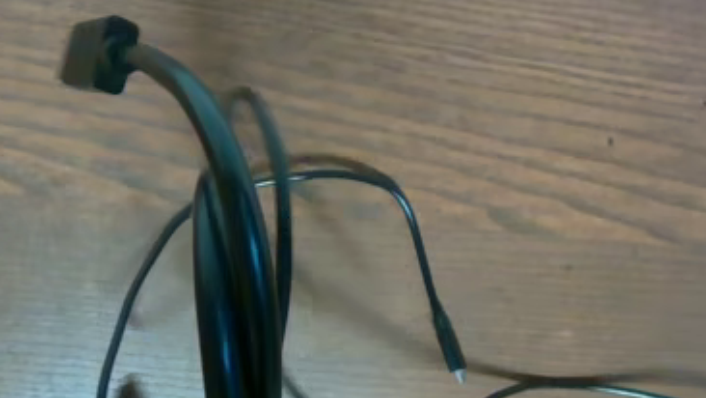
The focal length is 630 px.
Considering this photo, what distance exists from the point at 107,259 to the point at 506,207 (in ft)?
0.70

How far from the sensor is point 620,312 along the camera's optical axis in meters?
0.37

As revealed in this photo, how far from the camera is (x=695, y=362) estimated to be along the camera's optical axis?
37.6cm

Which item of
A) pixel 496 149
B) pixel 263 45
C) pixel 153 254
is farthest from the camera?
pixel 496 149

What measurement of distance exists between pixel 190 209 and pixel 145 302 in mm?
52

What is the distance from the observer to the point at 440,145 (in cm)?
34.8

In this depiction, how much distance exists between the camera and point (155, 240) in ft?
1.00

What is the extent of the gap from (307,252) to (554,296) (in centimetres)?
13.8

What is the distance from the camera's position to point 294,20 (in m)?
0.33

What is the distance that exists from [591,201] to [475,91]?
0.289 ft

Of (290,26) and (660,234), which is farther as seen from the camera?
(660,234)

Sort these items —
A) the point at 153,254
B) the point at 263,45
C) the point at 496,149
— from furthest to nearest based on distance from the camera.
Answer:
the point at 496,149 > the point at 263,45 > the point at 153,254

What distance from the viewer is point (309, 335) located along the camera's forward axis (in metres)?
0.32

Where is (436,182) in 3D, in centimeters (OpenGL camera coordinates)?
(4.3, 0.8, -34.6)

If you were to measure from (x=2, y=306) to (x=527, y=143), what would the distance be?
28.7 cm

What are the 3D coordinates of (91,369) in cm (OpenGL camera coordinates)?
(-13.1, -8.5, -29.4)

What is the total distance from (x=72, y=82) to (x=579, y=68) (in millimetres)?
270

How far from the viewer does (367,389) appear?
328 mm

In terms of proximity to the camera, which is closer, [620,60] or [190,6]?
[190,6]

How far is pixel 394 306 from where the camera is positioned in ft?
1.10

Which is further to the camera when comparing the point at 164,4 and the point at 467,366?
the point at 467,366

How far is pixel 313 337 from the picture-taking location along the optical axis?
323 millimetres

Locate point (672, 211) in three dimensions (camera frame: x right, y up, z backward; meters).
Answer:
(0.175, -0.008, -0.378)
